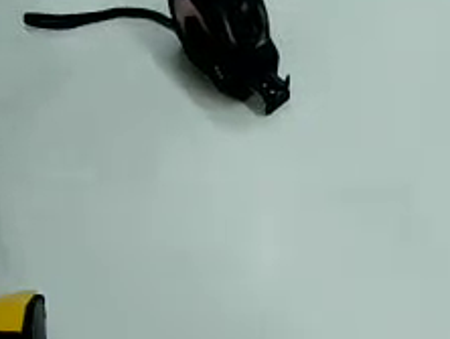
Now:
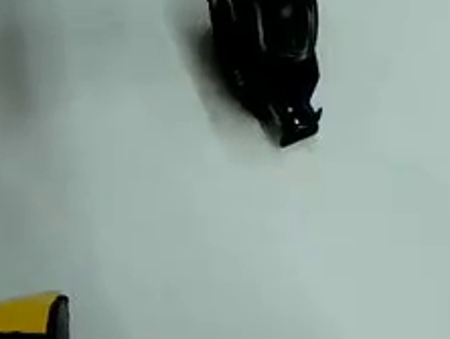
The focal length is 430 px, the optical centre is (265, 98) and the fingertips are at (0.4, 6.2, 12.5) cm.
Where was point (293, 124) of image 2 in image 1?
[271, 94]
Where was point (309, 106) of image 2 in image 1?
[278, 77]
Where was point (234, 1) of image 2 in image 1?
[201, 14]
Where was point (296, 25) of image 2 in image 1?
[254, 16]
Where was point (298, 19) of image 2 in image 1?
[254, 11]
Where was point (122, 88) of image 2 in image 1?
[124, 111]
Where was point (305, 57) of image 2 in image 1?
[264, 42]
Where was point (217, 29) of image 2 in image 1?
[189, 44]
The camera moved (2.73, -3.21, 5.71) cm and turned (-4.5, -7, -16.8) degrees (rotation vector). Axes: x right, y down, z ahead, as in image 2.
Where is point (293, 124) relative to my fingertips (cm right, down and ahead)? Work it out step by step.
In image 1: (271, 94)
Lens distortion: small
With the camera's turn undone = (271, 94) rotated by (4.5, 7, 16.8) degrees = (329, 70)
Disparity in y = 70 − 124 = -54 px
Pixels from centre = 70 − 98 = -28 px
Depth = (focal length × move down − pixels from centre × move ahead) / disparity = (430 × (-3.21) − (-28) × 5.71) / (-54) = (-1380.3 − (-159.88)) / (-54) = -1220.42 / (-54) = 22.6 cm
Right of the camera = (x − centre x) × depth / focal length = (293 − 265) × 22.6 / 430 = 1.5 cm
Down from the camera = (y − centre y) × depth / focal length = (124 − 98) × 22.6 / 430 = 1.4 cm
From the fingertips = (right, down, depth) − fingertips = (1.5, 1.4, 22.6) − (0.4, 6.2, 12.5) = (1.1, -4.8, 10.1) cm
Between the fingers? no
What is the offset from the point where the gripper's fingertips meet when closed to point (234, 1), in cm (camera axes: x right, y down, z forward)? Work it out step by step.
In image 1: (201, 14)
Lens distortion: small
With the camera's turn undone = (201, 14) rotated by (4.5, 7, 16.8) degrees = (285, -28)
Disparity in x = 285 − 234 = 51 px
Pixels from centre = 285 − 265 = 20 px
Depth = (focal length × move right − pixels from centre × move ahead) / disparity = (430 × 2.73 − 20 × 5.71) / 51 = (1173.9 − 114.2) / 51 = 1059.7 / 51 = 20.8 cm
Right of the camera = (x − centre x) × depth / focal length = (234 − 265) × 20.8 / 430 = -1.5 cm
Down from the camera = (y − centre y) × depth / focal length = (1 − 98) × 20.8 / 430 = -4.7 cm
From the fingertips = (right, down, depth) − fingertips = (-1.5, -4.7, 20.8) − (0.4, 6.2, 12.5) = (-1.9, -10.9, 8.3) cm
Between the fingers? no
